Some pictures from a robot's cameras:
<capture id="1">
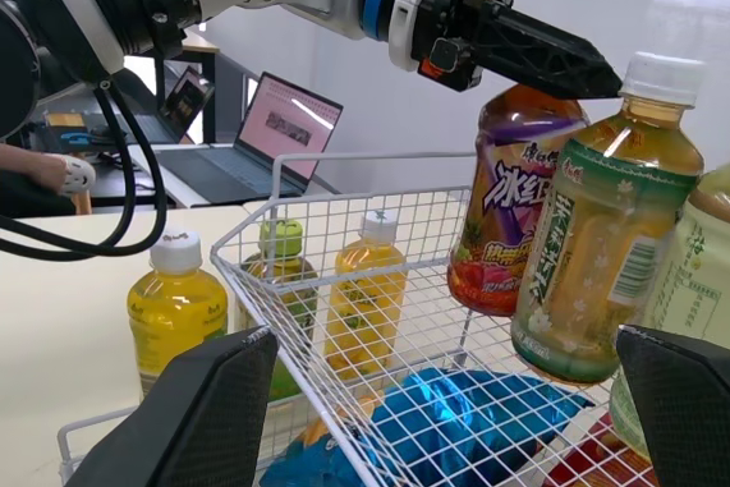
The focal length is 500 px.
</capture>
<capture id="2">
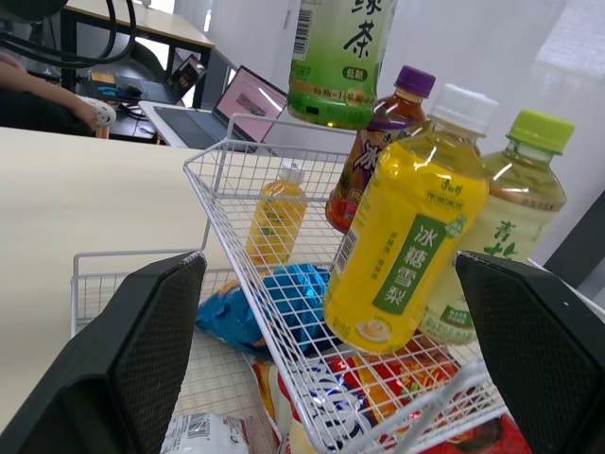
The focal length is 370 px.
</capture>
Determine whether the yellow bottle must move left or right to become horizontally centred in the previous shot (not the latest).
Right
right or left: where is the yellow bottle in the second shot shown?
Right
